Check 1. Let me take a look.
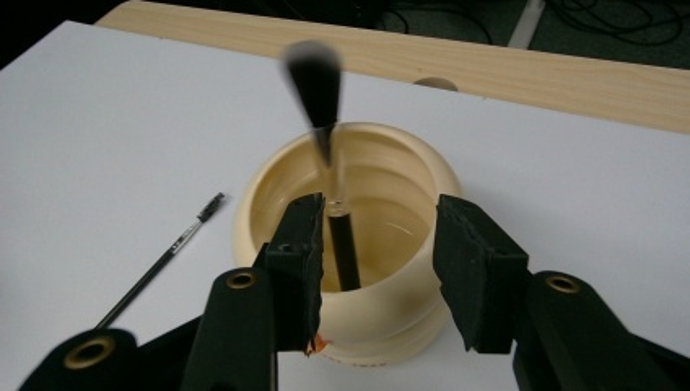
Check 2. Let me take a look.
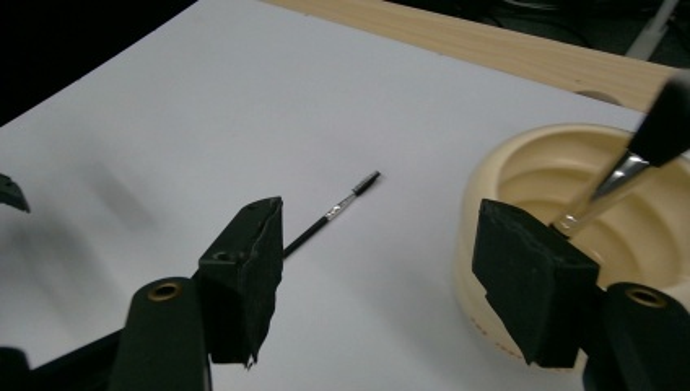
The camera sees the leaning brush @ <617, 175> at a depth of 15 cm.
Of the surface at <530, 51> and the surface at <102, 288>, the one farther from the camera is the surface at <530, 51>.
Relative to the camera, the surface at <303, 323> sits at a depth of 24 cm.
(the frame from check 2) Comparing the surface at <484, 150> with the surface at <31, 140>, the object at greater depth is the surface at <31, 140>.
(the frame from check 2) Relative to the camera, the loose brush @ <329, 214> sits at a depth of 28 cm.
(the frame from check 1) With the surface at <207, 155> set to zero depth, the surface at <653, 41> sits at 83 cm.
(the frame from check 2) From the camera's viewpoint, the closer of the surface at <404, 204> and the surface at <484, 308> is the surface at <484, 308>.
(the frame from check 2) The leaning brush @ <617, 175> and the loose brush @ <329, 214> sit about 18 cm from each other.
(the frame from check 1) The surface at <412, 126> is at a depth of 29 cm.
